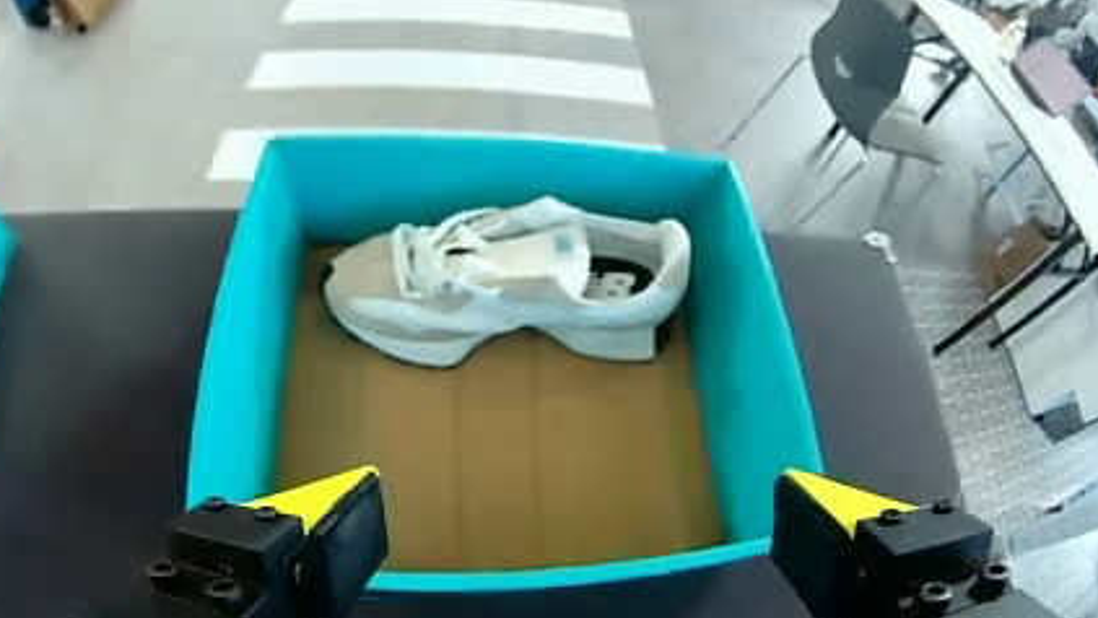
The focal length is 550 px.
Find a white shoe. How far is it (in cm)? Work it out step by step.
Pixel: (549, 266)
Edge pixels: (325, 289), (686, 275)
Apparent span = sqrt((686 - 325)^2 + (289 - 275)^2) = 361 px
Actual span: about 27.2 cm
Depth = focal length * actual span / apparent span = 550 * 27.2 / 361 = 41.4 cm
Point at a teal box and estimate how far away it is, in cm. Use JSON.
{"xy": [328, 188], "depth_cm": 40.5}
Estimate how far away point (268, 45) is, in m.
1.73
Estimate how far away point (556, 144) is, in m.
0.40
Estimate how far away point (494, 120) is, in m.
1.72
